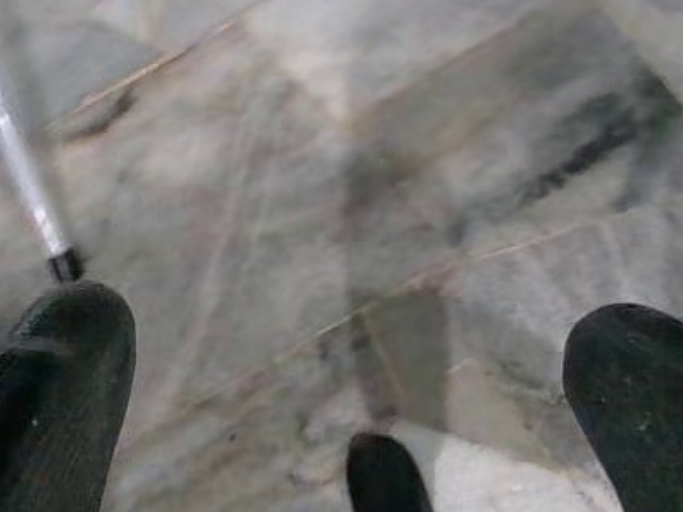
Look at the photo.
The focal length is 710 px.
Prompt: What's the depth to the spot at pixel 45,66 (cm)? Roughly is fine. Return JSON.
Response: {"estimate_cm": 68}

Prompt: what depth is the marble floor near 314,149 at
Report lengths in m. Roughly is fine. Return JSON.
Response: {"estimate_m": 0.68}

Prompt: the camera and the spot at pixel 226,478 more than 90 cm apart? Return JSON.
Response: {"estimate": false}

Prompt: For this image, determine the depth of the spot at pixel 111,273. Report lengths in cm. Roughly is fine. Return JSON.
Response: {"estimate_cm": 66}

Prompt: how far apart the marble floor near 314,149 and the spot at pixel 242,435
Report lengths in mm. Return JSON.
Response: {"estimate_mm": 279}

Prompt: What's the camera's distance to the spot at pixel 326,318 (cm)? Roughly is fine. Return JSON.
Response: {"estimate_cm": 66}

